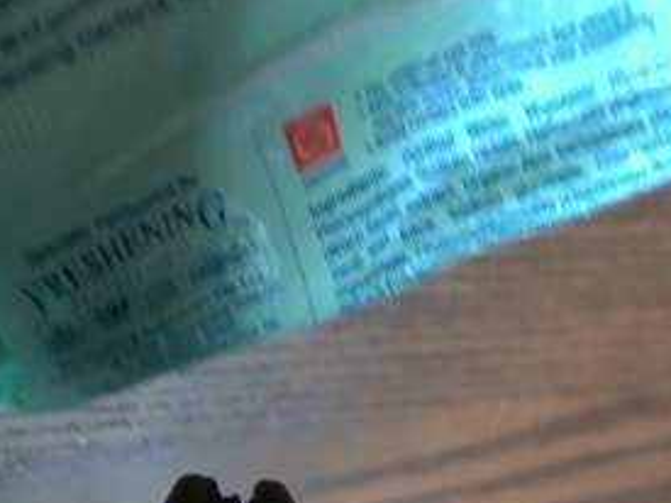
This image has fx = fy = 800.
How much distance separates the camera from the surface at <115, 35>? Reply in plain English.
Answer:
6.0 centimetres.
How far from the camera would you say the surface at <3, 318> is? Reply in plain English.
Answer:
Somewhere near 6.9 centimetres.
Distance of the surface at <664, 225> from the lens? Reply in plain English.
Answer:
Estimated at 12.5 centimetres.
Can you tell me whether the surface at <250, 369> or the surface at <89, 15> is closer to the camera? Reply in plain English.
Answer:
the surface at <89, 15>
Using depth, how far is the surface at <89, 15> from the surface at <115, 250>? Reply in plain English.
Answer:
About 2.1 centimetres apart.
